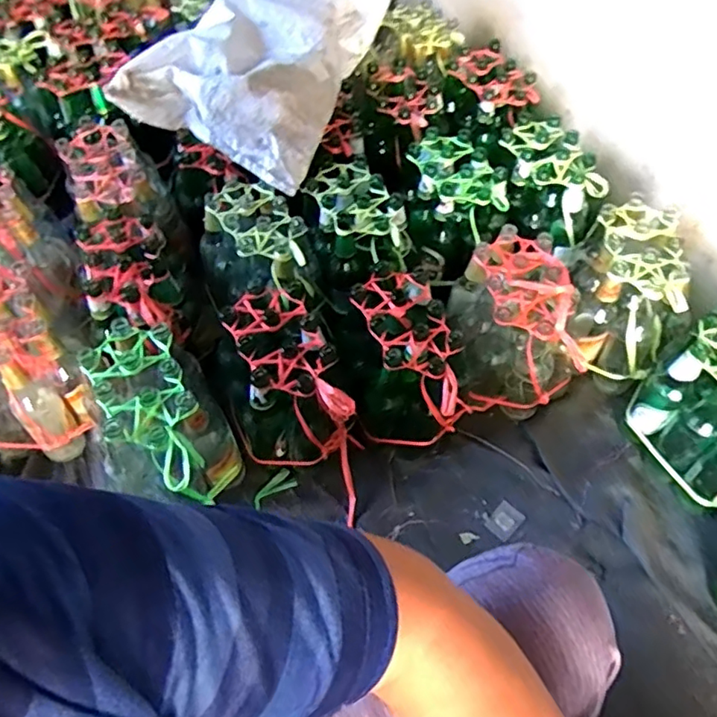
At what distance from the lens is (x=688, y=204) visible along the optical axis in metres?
1.06

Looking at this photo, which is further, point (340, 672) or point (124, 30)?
point (124, 30)

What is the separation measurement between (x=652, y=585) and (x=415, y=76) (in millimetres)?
1121

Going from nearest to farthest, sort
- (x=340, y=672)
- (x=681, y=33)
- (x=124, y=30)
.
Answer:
(x=340, y=672) < (x=681, y=33) < (x=124, y=30)

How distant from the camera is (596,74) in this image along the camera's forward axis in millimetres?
1210

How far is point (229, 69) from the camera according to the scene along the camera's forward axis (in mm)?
1072

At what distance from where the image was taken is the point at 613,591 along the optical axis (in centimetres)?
91.6

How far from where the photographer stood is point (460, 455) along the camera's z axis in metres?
1.07

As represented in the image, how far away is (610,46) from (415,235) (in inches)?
21.67

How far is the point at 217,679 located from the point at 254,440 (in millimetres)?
760

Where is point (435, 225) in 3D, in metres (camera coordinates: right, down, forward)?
(0.151, -0.260, 1.121)

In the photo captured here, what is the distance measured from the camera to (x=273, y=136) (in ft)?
3.53

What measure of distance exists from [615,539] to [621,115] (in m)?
0.83

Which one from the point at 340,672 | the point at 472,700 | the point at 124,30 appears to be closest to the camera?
the point at 340,672

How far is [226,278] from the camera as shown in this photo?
1.08m

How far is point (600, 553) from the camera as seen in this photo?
3.060 ft

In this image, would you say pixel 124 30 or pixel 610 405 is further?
pixel 124 30

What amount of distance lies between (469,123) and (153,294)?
2.681 ft

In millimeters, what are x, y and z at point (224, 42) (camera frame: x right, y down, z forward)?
(-252, -597, 1083)

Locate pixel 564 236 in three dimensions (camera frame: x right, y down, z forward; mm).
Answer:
(419, -248, 1167)

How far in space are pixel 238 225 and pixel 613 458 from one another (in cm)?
79.5

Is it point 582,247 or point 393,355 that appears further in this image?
point 582,247

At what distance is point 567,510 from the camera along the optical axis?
99.6cm
